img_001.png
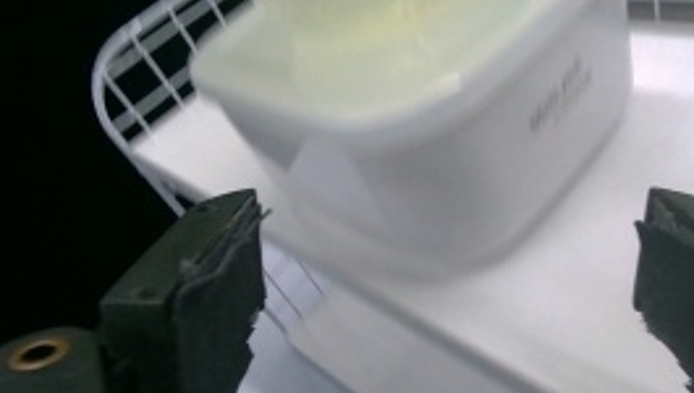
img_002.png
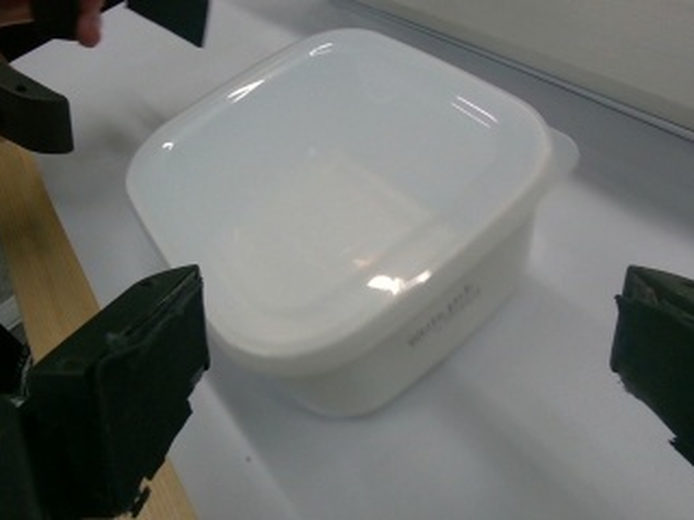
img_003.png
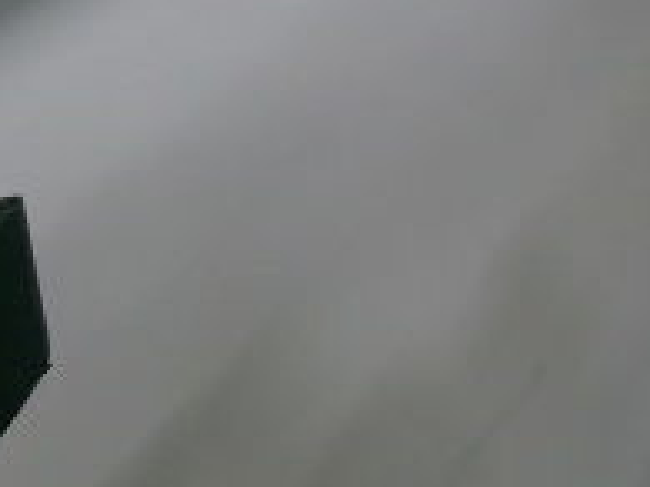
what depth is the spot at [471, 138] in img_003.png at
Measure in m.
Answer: I'd estimate 0.163 meters.
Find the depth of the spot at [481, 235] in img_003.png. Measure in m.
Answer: Approximately 0.150 meters.
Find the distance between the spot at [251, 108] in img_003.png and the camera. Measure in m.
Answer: 0.168 meters.
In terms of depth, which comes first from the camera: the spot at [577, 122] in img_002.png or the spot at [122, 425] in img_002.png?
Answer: It looks like the spot at [122, 425] in img_002.png is nearer.
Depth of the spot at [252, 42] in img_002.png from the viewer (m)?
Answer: Its depth is about 0.335 meters.
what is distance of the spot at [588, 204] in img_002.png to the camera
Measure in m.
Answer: The spot at [588, 204] in img_002.png sits about 0.191 meters away.
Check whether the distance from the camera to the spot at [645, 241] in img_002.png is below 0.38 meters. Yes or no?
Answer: Yes.
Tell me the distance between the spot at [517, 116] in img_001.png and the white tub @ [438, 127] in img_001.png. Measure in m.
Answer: approx 0.028 meters
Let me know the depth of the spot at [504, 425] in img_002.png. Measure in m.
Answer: That's 0.152 meters.
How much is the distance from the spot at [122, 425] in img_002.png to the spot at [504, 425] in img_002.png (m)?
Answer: Straight line: 0.125 meters.
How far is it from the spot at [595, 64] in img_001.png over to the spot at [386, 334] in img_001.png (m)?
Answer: They're about 0.280 meters apart.
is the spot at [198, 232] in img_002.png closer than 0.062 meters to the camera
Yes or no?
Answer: No.
